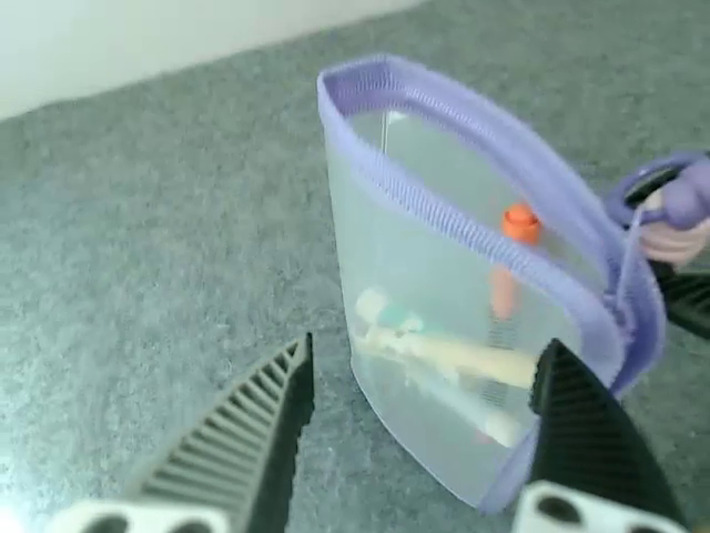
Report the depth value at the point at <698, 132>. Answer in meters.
Somewhere near 0.429 m.

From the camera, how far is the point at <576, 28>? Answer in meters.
The depth is 0.506 m.

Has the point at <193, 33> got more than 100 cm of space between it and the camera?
No

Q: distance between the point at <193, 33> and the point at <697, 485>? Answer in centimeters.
52.1 cm

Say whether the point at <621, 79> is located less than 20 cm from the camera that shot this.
No

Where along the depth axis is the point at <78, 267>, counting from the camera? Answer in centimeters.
Depth: 37.4 cm.

